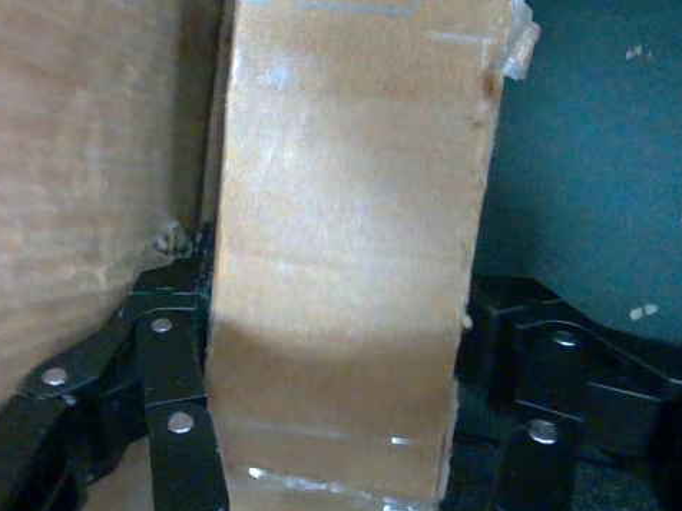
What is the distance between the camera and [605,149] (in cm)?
25.8

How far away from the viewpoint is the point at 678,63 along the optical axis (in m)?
0.25

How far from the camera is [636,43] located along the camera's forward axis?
0.25 m

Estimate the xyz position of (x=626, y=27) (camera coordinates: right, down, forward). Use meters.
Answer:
(0.109, -0.088, 0.250)

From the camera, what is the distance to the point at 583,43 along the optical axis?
25.4 centimetres

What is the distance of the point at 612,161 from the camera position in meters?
0.26

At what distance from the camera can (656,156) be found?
0.25m

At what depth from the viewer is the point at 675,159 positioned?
9.95 inches

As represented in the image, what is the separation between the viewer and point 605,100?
256mm

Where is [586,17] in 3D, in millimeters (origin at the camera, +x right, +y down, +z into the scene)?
(95, -93, 252)

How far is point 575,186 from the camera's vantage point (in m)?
0.26
